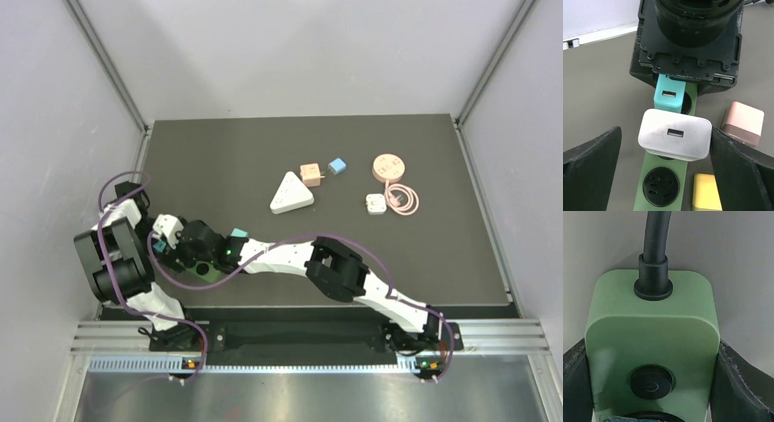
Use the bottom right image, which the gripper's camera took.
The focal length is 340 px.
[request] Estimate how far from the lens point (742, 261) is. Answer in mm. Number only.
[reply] 128
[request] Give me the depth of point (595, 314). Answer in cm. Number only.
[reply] 11.3
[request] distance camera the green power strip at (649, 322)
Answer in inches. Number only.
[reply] 4.4
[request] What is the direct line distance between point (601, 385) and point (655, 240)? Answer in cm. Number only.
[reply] 5.8
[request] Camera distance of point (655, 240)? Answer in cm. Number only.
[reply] 10.7
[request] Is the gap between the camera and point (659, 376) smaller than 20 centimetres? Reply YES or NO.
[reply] YES
